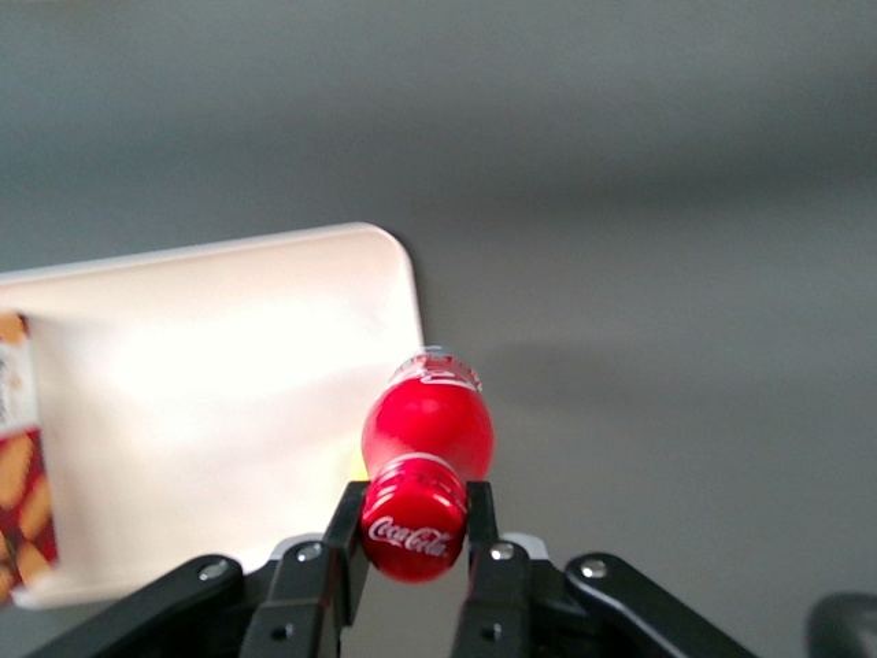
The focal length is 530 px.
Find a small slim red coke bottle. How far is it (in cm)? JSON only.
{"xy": [428, 432], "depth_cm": 17.4}
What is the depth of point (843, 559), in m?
0.45
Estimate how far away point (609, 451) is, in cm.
43.0
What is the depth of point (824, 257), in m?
0.42
